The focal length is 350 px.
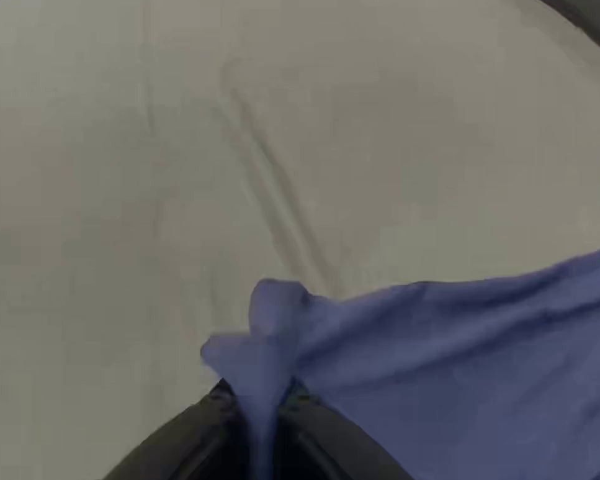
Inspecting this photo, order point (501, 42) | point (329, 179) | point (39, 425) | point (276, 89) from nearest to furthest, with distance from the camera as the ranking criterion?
point (39, 425) < point (329, 179) < point (276, 89) < point (501, 42)

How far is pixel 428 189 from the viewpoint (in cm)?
27.3

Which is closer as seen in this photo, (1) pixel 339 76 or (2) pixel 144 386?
(2) pixel 144 386

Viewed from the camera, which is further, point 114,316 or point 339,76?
point 339,76

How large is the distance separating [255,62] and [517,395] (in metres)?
0.371

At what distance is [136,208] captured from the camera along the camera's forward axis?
234 mm

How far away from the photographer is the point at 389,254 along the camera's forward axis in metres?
0.238

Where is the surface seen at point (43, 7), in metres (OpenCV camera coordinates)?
(-0.466, -0.437, 0.442)

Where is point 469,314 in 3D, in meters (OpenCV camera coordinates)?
(0.102, 0.044, 0.195)

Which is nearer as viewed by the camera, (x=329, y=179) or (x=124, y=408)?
(x=124, y=408)

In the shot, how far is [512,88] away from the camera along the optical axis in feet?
1.279

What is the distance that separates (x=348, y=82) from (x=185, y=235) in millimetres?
232

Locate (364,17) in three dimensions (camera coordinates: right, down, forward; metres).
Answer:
(0.100, -0.316, 0.438)

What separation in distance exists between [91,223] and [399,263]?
0.719 feet

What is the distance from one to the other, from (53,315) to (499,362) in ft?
0.915

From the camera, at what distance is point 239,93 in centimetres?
31.1

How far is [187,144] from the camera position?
10.62 inches

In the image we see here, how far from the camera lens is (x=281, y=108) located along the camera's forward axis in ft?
0.998

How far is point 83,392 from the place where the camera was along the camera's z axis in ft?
0.551

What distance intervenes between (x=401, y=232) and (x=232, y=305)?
12.9 centimetres

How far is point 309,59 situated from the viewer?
0.355m

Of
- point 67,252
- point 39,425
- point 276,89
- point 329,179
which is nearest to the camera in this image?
point 39,425

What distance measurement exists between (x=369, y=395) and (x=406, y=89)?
306 mm
